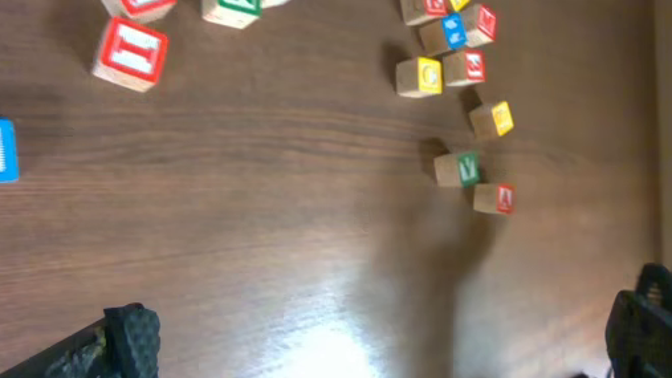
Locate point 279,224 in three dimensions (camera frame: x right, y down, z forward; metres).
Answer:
(-0.043, 0.027, 0.338)

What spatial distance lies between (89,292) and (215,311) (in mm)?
79

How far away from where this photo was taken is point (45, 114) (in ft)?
0.834

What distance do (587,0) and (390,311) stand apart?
596mm

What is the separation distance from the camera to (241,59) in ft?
1.050

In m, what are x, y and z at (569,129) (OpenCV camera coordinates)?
(0.343, -0.088, 0.604)

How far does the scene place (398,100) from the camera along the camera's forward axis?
1.344 feet

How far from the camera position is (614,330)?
0.083 meters

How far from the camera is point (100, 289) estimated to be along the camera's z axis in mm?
271

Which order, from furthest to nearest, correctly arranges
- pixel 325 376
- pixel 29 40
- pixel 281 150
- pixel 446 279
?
pixel 446 279
pixel 325 376
pixel 281 150
pixel 29 40

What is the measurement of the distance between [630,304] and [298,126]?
0.290 m

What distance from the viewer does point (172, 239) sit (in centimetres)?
29.5

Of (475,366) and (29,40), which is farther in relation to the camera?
(475,366)

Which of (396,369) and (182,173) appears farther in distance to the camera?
(396,369)

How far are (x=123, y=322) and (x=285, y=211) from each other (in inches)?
10.10

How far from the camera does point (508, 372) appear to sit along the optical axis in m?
0.515

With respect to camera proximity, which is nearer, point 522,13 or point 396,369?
point 396,369

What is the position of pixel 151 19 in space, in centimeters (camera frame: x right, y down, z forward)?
(-11.5, -10.7, 27.5)

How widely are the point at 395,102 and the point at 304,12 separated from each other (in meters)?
0.119

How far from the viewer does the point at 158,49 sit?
0.258m

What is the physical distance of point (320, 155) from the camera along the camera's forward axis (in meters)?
0.359

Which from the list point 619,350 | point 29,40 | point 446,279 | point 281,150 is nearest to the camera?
point 619,350

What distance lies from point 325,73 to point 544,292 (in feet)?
1.389
